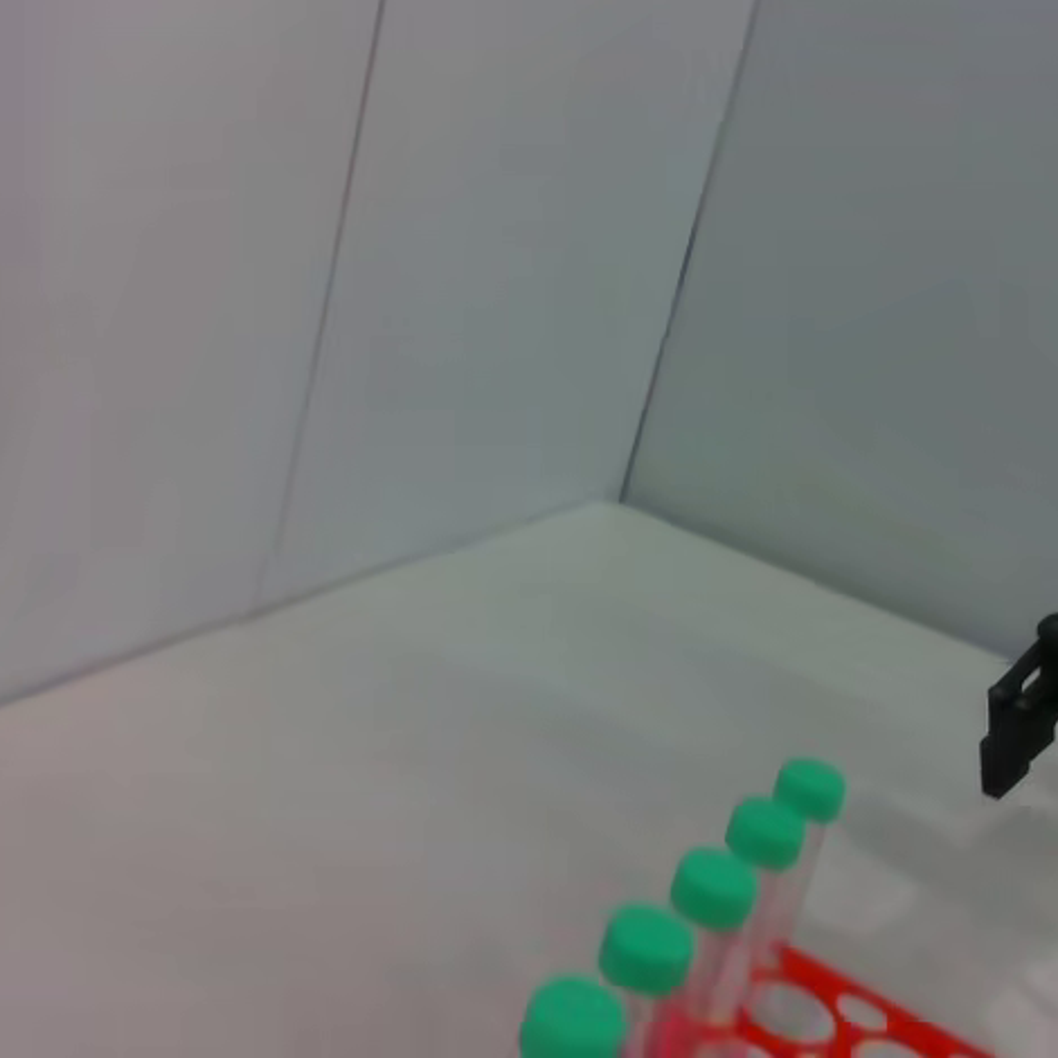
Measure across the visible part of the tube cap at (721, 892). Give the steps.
Physical size ~ 2.0 cm
Edge pixels: (678, 871), (750, 907)
Size in the image = sqrt((750 - 678)**2 + (907 - 871)**2) = 80 px
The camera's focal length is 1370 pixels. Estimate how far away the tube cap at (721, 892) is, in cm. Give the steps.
Distance = focal length * physical size / size in the image = 1370 * 2.0 / 80 = 34.2 cm
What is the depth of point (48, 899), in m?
0.433
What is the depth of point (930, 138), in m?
0.875
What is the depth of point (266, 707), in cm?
58.2
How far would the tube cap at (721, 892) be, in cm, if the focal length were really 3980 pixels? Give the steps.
Distance = focal length * physical size / size in the image = 3980 * 2.0 / 80 = 99.5 cm
